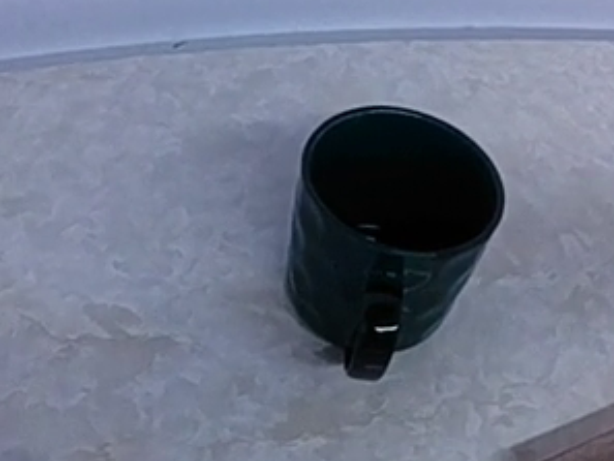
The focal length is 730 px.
**Question:** Range to the surface at column 397, row 125?
**Answer:** 335 millimeters

**Question:** Depth to the surface at column 226, row 36, please.
**Answer:** 523 millimeters

**Question:** What's the z-distance of the surface at column 172, row 46 from the camera?
**Answer:** 508 millimeters

**Question:** I need to know: is the surface at column 180, row 354 over 420 millimeters from the camera? Return a boolean.
**Answer:** False

**Question:** Can you estimate how far the surface at column 226, row 36 is from the surface at column 180, row 354?
**Answer:** 276 millimeters

